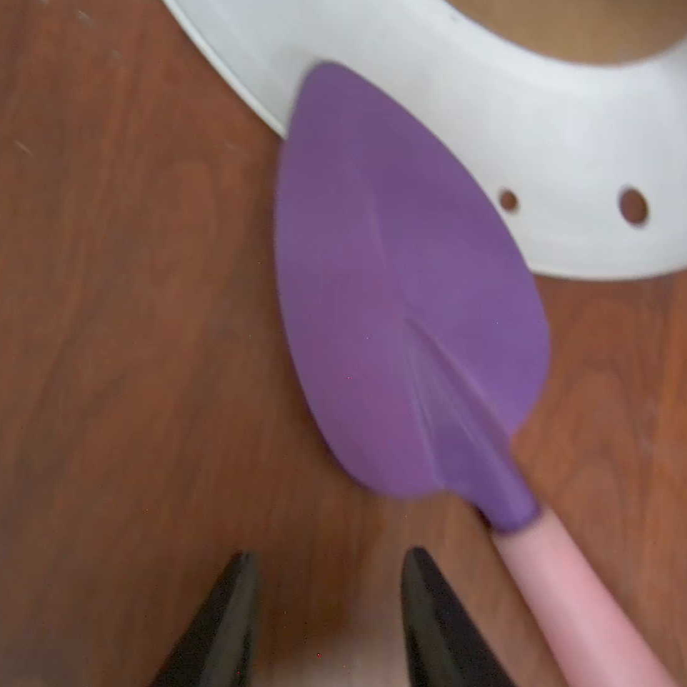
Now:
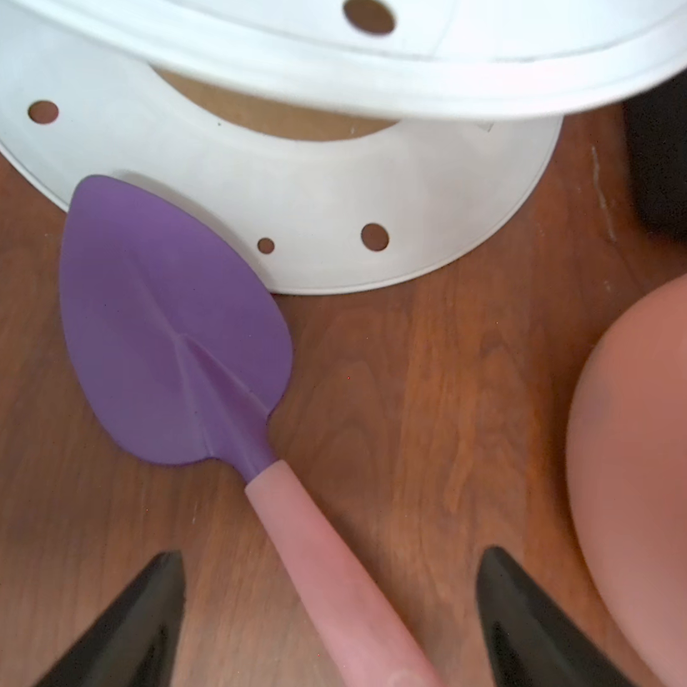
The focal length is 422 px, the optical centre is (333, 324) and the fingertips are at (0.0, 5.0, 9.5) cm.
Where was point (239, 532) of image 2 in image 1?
[469, 589]
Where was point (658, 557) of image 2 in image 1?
out of view
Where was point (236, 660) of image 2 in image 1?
out of view
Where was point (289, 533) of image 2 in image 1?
[582, 618]
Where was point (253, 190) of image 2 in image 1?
[493, 120]
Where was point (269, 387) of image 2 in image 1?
[518, 398]
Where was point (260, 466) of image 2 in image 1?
[525, 513]
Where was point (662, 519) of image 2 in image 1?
out of view
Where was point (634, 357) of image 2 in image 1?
out of view
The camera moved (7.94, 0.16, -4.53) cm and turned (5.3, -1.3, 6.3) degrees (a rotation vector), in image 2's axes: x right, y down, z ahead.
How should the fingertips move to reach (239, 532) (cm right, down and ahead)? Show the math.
Same point in image 1: (469, 589)
Lens distortion: small
With the camera's turn undone = (469, 589) rotated by (-5.3, 1.3, -6.3) degrees = (522, 631)
Shift in x = 522 − 239 = 283 px
Pixels from centre = 522 − 333 = 189 px
Depth = (focal length × move right − pixels from centre × move ahead) ÷ shift = (422 × 7.94 − 189 × (-4.53)) ÷ 283 = (3350.68 − (-856.17)) ÷ 283 = 4206.85 ÷ 283 = 14.9 cm
Right of the camera ≈ -3.3 cm
Down from the camera ≈ 6.8 cm
Offset = (right, down, depth) − fingertips = (-3.3, 6.8, 14.9) − (0.0, 5.0, 9.5) = (-3.3, 1.8, 5.4) cm
Is that point where the fingertips would close? no
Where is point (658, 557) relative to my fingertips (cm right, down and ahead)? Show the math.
Same point in image 1: out of view, so can't triangulate
Depth by eye ≈ 11.7 cm
Right of the camera ≈ 9.1 cm
Down from the camera ≈ 6.0 cm
Offset = (right, down, depth) − fingertips = (9.1, 6.0, 11.7) − (0.0, 5.0, 9.5) = (9.1, 1.0, 2.2) cm
Is that point where the fingertips would close? no
